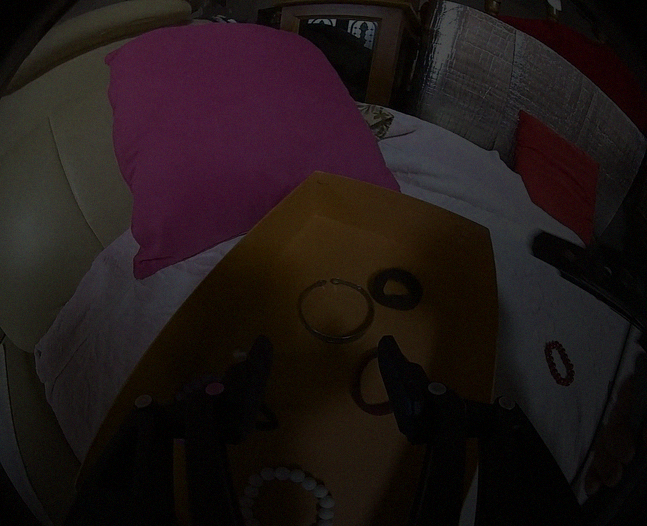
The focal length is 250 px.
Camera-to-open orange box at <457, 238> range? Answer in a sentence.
The range from the camera to the open orange box at <457, 238> is 23.4 cm.
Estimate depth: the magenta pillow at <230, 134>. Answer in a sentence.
The distance between the lens and the magenta pillow at <230, 134> is 20.5 cm.
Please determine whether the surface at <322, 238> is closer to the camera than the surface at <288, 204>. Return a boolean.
False
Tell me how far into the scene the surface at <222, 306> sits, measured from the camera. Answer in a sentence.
The surface at <222, 306> has a depth from the camera of 17.9 cm.
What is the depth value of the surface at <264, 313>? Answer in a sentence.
The range from the camera to the surface at <264, 313> is 20.3 cm.
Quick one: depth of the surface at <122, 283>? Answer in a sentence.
The surface at <122, 283> lies at roughly 20.8 cm from the camera.
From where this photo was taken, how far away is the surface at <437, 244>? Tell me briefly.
The depth of the surface at <437, 244> is 25.2 cm.
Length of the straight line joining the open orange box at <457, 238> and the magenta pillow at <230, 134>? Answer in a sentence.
The estimated distance from the magenta pillow at <230, 134> to the open orange box at <457, 238> is 25.7 cm.
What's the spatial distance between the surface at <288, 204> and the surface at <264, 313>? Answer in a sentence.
The real-world distance between the surface at <288, 204> and the surface at <264, 313> is approximately 10.2 cm.
